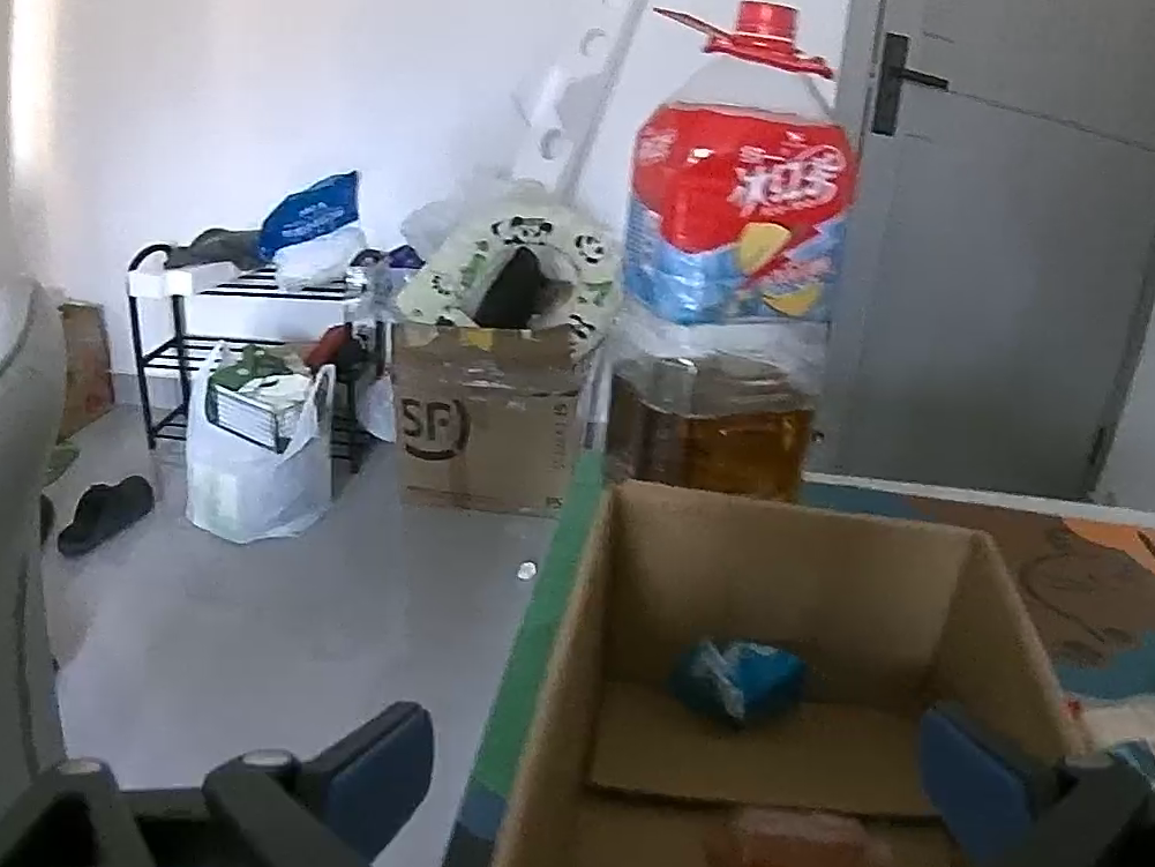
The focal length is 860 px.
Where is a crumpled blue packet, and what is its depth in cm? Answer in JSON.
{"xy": [734, 678], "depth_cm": 34.2}
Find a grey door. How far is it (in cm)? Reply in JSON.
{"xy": [1037, 120], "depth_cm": 168.6}
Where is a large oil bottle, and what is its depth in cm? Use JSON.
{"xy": [734, 282], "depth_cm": 40.4}
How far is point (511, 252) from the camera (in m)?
1.551
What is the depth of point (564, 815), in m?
0.264
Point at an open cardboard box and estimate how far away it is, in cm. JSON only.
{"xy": [1020, 651], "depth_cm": 27.5}
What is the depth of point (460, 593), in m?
1.615
